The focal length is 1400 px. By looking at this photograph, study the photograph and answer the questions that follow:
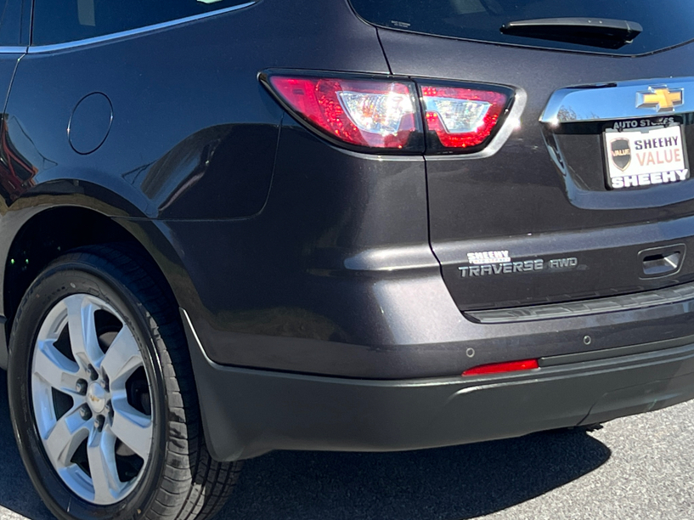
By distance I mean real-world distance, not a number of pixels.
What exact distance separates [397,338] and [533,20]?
2.89 feet

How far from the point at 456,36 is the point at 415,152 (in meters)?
0.32

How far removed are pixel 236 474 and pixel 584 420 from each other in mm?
925

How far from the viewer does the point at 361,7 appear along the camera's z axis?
338 cm

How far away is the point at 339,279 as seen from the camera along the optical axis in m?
3.30

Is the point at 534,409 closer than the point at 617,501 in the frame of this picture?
Yes

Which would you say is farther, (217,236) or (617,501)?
(617,501)

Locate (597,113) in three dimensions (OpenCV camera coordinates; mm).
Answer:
(614, -362, 3487)

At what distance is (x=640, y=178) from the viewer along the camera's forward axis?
3.60 m

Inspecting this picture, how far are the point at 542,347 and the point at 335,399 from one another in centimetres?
51

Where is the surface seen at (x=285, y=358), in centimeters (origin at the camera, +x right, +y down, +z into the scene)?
(-15, 24, 341)

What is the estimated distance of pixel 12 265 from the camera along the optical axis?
4.06m

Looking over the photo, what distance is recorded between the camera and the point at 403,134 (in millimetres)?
3281

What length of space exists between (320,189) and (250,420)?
630 mm

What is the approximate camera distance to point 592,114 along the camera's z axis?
3.48m

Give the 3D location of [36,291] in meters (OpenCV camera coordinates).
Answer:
(-0.87, 0.09, 3.89)

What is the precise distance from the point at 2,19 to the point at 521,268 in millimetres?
1793

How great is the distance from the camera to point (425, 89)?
10.8 feet

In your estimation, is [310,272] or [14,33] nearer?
[310,272]

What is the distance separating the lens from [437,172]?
3.31 metres

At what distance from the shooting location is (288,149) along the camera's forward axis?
333cm
